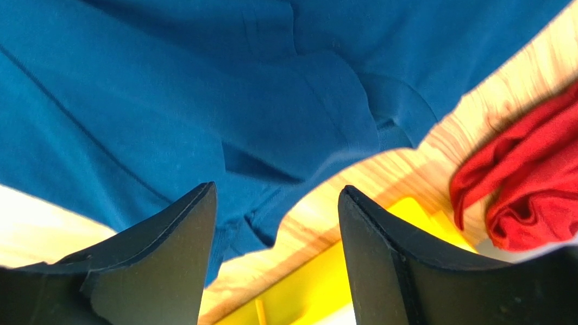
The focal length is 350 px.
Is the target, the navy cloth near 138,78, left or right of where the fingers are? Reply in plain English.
Looks like left.
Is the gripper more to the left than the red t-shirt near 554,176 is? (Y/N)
Y
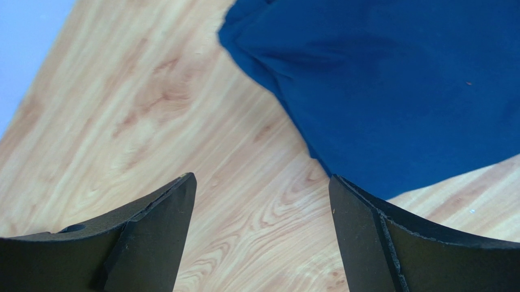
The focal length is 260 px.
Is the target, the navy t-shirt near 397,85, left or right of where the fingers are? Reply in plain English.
Looks like right.
